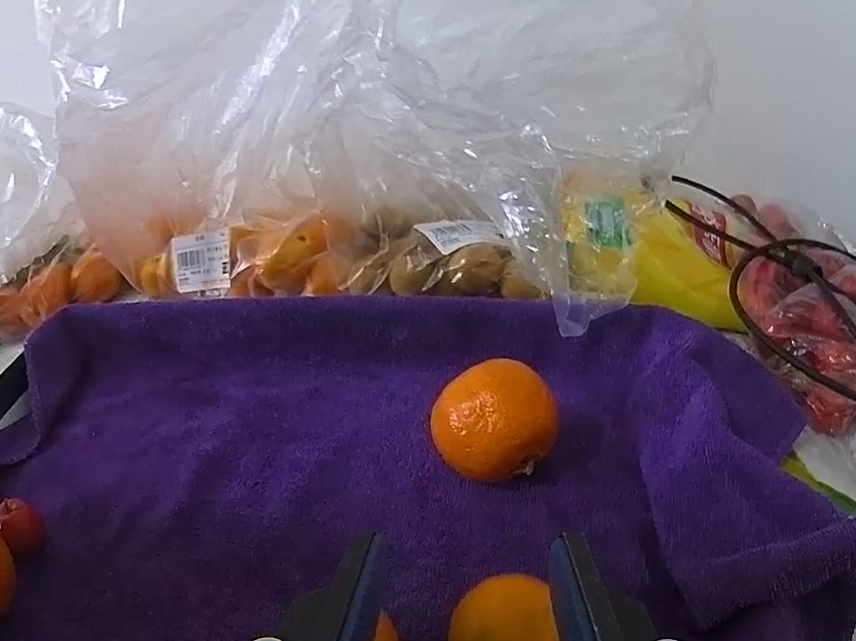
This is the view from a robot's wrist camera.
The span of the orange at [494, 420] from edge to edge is 4 centimetres.
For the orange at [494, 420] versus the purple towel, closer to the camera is the orange.
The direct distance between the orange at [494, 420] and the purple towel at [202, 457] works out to 12 centimetres.
